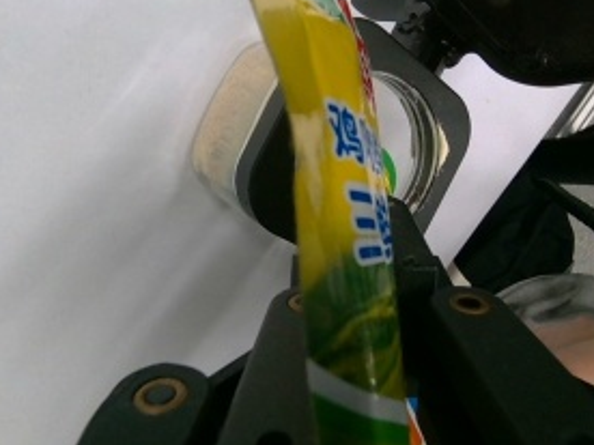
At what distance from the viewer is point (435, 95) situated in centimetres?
16.0

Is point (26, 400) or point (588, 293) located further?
point (588, 293)

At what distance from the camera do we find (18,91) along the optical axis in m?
0.179

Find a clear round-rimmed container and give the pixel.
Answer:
(233, 140)

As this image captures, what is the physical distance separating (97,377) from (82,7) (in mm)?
161

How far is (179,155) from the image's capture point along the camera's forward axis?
0.690 ft

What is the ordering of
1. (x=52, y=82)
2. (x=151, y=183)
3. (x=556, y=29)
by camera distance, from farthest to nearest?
(x=151, y=183), (x=52, y=82), (x=556, y=29)

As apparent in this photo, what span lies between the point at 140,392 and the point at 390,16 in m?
0.173

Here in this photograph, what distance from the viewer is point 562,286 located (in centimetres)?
37.8

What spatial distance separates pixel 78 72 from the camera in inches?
7.28

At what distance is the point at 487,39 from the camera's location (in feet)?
0.486

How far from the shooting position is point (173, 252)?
22.1 cm

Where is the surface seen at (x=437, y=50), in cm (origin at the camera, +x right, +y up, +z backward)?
(4.8, 5.9, -15.7)

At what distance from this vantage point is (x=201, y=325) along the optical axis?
23.8cm

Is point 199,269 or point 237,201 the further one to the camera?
point 199,269

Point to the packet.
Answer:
[345,256]

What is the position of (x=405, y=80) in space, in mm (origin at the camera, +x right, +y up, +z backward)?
(36, 47, -154)

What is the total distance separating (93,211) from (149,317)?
0.057 m

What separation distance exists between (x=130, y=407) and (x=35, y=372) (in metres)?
0.183
